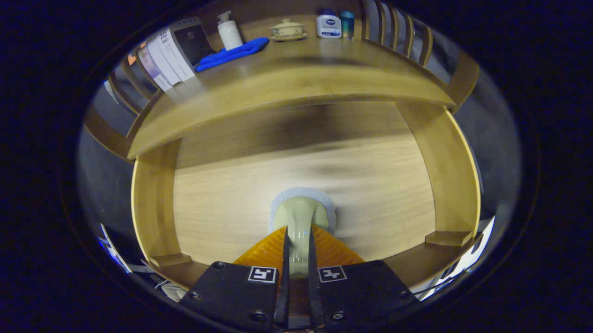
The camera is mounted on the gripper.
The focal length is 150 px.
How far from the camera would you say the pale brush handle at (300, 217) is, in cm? Approximately 13.4 centimetres
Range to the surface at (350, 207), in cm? Approximately 17.7 centimetres
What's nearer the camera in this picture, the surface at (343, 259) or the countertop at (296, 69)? The surface at (343, 259)
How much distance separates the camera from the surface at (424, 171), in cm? Approximately 17.9 centimetres
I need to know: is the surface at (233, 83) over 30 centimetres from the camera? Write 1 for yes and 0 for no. 0
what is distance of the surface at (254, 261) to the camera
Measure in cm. Approximately 7.5 centimetres
